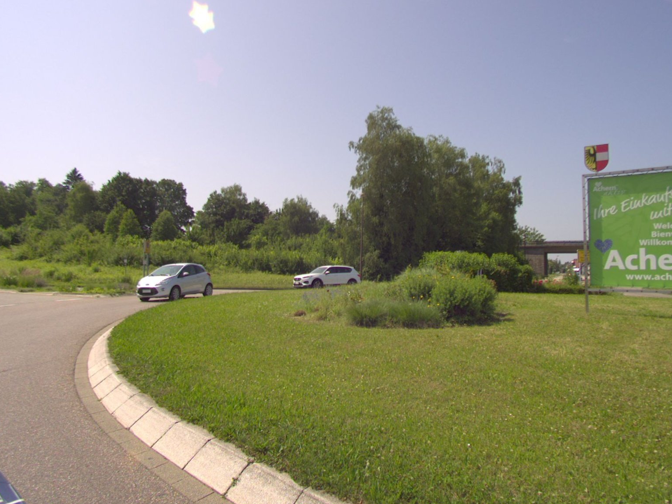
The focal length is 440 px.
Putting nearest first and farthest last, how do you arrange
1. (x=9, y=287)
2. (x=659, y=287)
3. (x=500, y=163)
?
(x=659, y=287), (x=9, y=287), (x=500, y=163)

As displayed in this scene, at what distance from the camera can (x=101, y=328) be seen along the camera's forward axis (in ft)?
31.5

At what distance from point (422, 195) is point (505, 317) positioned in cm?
3847

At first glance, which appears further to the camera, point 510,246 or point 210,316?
point 510,246

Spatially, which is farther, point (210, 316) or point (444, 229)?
point (444, 229)

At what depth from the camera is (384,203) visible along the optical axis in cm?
4820

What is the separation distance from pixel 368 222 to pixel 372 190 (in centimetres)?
379

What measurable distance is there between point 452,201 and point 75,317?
45342 millimetres

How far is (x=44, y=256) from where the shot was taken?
5137 cm

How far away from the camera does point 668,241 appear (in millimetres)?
9648

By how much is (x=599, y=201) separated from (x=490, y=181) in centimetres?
6435

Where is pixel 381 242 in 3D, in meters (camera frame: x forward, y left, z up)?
(45.95, -4.77, 0.95)

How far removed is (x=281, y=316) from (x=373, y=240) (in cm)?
3909

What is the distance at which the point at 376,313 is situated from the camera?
832 centimetres

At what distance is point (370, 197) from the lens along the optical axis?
4552 centimetres

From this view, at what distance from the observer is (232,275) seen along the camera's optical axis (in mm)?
47646

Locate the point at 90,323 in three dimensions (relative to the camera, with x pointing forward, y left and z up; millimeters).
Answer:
(10492, 5967, -1680)

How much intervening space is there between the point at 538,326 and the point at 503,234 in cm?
6820

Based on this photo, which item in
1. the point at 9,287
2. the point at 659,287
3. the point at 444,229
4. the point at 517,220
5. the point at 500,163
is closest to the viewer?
the point at 659,287

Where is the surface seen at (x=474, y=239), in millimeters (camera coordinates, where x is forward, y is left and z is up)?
(63042, -19843, 1671)

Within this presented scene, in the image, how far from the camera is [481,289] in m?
8.87

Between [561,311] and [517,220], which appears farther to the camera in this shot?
[517,220]

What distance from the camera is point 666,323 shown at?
873cm
